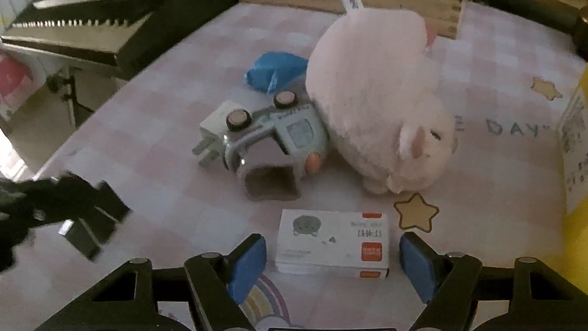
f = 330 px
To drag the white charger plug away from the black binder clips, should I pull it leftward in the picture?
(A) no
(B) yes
(A)
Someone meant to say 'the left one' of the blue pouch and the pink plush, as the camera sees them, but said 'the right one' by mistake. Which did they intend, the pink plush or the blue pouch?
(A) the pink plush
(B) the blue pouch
(B)
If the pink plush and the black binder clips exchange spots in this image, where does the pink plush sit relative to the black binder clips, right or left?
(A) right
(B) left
(B)
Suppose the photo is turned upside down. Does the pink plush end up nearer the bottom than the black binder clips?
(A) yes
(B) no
(A)
